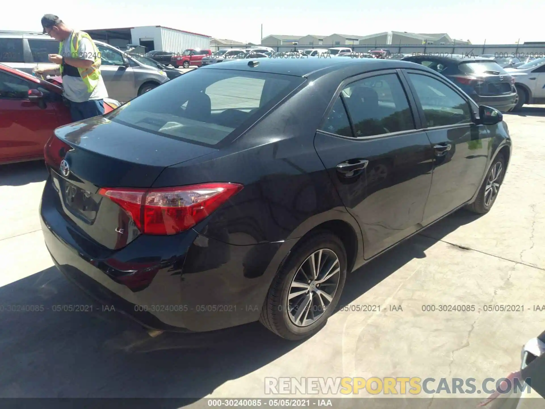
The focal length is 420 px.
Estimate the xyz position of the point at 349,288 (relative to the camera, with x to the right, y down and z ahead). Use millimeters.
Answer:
(604, 657, 3311)

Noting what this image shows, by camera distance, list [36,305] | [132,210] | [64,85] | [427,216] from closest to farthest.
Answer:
[132,210]
[36,305]
[427,216]
[64,85]

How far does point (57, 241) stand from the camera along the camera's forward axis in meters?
2.43

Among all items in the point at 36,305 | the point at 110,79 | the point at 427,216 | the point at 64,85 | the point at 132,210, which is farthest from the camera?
the point at 110,79

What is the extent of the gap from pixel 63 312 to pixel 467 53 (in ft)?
113

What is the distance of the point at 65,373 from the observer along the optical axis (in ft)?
7.75

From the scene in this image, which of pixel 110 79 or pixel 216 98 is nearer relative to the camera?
pixel 216 98

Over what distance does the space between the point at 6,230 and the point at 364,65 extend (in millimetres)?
3513

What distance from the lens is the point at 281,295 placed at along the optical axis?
235cm

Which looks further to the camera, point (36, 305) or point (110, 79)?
point (110, 79)

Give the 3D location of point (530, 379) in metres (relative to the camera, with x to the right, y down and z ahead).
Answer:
(0.76, 0.51, 1.24)

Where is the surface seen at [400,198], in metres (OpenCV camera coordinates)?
(0.92, -0.04, 3.03)

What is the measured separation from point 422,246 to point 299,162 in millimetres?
2235

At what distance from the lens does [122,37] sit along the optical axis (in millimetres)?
58969

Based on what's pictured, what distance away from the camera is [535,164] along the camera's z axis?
6.86 m

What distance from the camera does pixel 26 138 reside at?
17.5 ft

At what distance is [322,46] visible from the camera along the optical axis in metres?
48.8

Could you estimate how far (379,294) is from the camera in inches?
127

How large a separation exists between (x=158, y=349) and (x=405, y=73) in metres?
2.64

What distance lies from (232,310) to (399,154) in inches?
62.7

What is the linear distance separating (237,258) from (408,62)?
2385mm

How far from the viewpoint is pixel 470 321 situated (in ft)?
9.66
